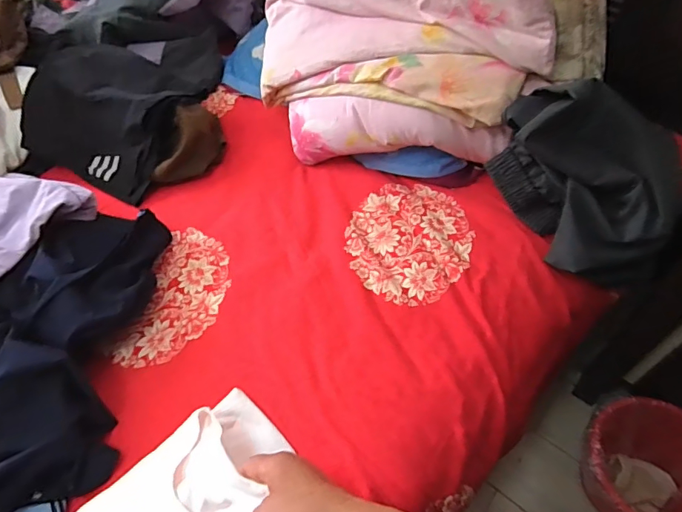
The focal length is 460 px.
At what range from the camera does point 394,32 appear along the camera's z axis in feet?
2.380

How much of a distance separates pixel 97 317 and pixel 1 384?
114 mm

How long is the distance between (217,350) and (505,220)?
0.458 metres

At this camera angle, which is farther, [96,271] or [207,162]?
[207,162]

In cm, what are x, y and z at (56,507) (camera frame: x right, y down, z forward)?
(-32.7, 29.0, 55.4)

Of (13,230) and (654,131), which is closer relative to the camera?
(654,131)

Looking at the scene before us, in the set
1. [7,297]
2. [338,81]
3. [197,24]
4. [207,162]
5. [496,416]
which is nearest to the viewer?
[496,416]

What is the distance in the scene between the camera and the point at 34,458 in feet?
1.803

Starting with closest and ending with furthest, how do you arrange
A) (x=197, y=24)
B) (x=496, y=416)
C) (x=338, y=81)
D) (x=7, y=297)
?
(x=496, y=416) → (x=7, y=297) → (x=338, y=81) → (x=197, y=24)

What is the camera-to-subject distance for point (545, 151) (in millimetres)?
624

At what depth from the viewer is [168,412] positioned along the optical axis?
601 mm

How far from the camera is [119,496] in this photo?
1.665ft

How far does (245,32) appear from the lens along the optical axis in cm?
101.3

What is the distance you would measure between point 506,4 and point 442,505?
669 millimetres

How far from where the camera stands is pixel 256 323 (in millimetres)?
661

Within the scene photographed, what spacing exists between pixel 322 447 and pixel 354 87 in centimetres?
53.0

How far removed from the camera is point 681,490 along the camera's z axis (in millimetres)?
701

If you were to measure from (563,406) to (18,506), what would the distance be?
0.860m

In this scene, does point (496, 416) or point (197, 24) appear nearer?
point (496, 416)

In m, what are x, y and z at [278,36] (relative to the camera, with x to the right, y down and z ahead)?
(-0.109, -0.388, 0.826)

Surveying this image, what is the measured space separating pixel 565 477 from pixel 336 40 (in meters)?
0.861

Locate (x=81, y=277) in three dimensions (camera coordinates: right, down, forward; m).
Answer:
(-0.337, 0.028, 0.626)

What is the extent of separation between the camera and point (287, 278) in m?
0.697
